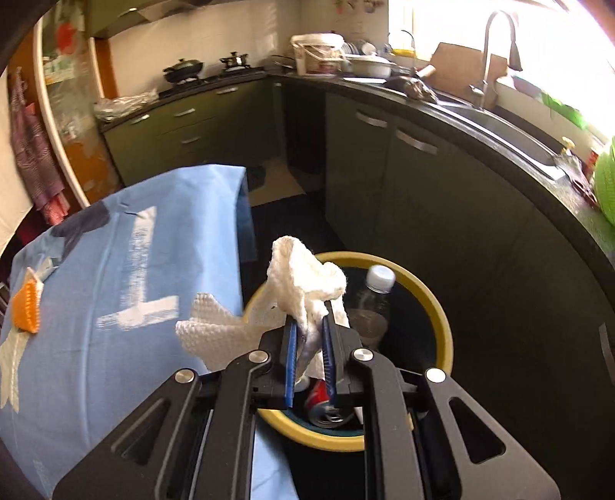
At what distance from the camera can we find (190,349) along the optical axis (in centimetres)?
12.9

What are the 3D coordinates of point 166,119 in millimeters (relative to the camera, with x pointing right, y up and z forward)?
(-976, 943, 1258)

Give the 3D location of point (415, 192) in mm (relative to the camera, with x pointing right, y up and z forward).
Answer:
(279, 152, 538)

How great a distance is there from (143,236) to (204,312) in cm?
22.6

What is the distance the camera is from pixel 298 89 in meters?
0.979

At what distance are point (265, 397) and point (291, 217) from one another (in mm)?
1356

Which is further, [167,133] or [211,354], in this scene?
[167,133]

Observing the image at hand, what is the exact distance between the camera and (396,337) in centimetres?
30.7

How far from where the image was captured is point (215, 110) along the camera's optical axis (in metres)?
1.371

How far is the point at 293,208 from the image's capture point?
144.8 cm

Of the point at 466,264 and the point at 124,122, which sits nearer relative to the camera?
the point at 466,264

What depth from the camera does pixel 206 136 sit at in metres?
1.479

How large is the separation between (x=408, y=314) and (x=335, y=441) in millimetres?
184

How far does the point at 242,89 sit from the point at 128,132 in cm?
89.0

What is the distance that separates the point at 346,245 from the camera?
3.624 feet

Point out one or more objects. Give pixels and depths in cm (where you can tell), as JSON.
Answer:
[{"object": "crumpled white paper towel", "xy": [303, 280], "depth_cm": 11.8}, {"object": "yellow-rimmed trash bin", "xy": [441, 327], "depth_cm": 22.8}, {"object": "red can", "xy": [321, 400], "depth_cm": 22.8}, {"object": "clear plastic bottle", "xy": [374, 303]}]

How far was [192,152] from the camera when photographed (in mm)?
1523

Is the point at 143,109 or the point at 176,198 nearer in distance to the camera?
the point at 176,198
